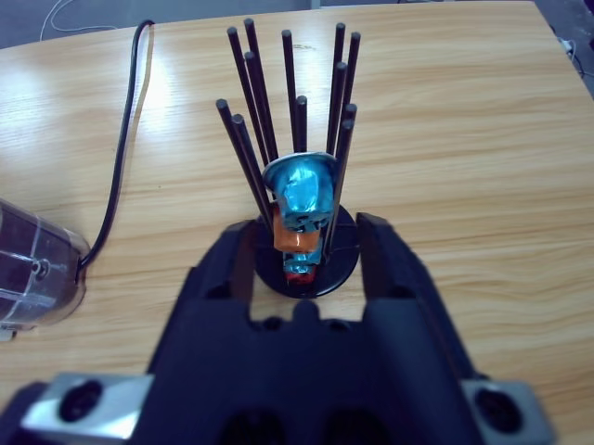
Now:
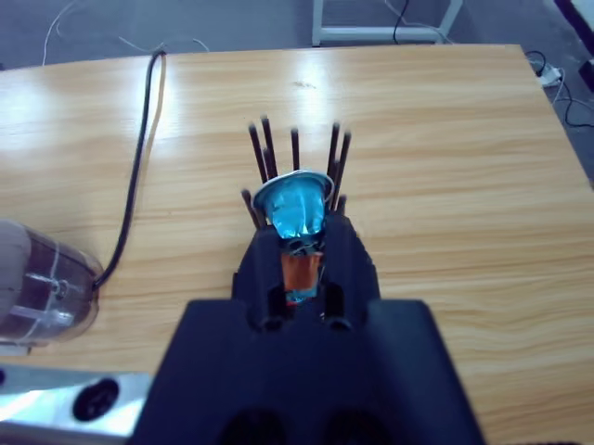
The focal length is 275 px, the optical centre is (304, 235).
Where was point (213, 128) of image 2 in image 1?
[204, 96]
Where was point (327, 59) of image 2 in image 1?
[327, 20]
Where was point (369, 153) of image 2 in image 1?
[375, 116]
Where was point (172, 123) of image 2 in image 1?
[161, 93]
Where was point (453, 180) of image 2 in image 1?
[469, 142]
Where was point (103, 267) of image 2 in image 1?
[90, 245]
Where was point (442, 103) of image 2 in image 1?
[454, 61]
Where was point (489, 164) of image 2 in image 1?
[508, 124]
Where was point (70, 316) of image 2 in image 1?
[52, 297]
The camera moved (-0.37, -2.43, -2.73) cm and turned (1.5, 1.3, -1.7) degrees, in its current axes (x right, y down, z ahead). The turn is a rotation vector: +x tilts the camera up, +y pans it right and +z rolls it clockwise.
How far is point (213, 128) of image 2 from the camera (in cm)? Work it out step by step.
Match in image 1: (204, 96)
Lens distortion: small
With the camera's turn undone = (204, 96) rotated by (-1.5, -1.3, 1.7) degrees = (202, 101)
Disparity in y = 101 - 128 = -27 px
Pixels from centre = 101 - 235 = -134 px
Depth = (focal length * move down - pixels from centre * move ahead) / disparity = (275 * (-2.43) - (-134) * (-2.73)) / (-27) = (-668.25 - 365.82) / (-27) = -1034.07 / (-27) = 38.3 cm
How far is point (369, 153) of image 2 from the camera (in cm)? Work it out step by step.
Match in image 1: (375, 116)
Lens distortion: small
With the camera's turn undone = (375, 116) rotated by (-1.5, -1.3, 1.7) degrees = (371, 127)
Disparity in y = 127 - 153 = -26 px
Pixels from centre = 127 - 235 = -108 px
Depth = (focal length * move down - pixels from centre * move ahead) / disparity = (275 * (-2.43) - (-108) * (-2.73)) / (-26) = (-668.25 - 294.84) / (-26) = -963.09 / (-26) = 37.0 cm
